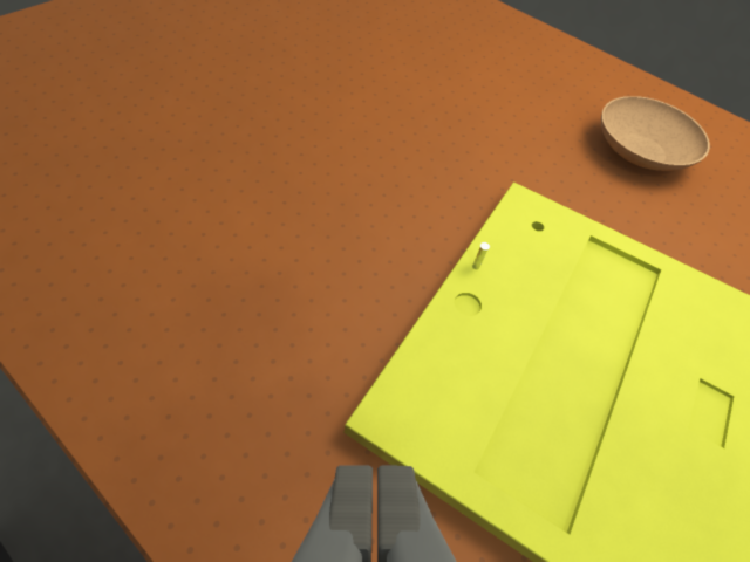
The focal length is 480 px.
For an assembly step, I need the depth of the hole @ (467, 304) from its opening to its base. About 3mm.
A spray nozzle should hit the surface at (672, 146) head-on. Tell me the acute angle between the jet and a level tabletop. About 59°.
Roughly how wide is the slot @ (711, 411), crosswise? About 18mm.
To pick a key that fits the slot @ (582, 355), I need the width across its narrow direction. About 47mm.
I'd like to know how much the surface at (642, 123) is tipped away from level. About 35°.
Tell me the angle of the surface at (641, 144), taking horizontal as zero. About 0°.
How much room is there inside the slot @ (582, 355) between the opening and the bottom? About 5mm.
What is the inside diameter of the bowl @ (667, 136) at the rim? About 80mm.
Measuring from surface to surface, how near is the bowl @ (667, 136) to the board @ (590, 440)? About 73mm.
